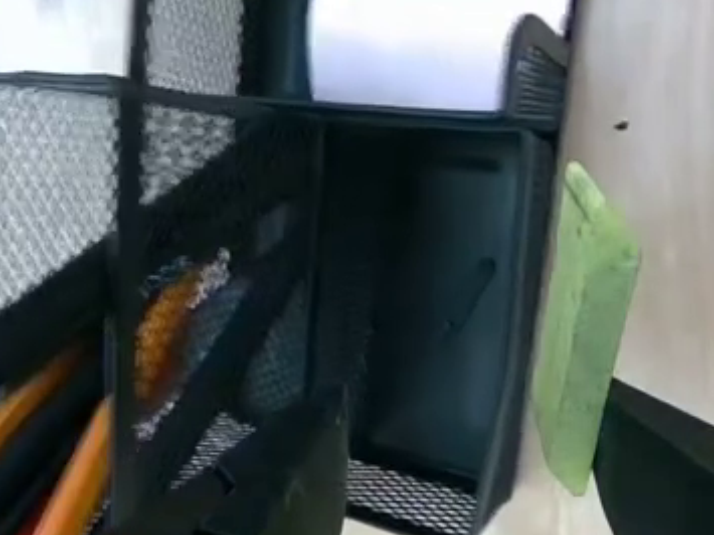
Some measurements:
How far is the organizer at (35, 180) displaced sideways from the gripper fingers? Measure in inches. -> 3.1 inches to the left
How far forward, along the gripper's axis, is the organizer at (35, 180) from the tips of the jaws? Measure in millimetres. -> About 24 millimetres
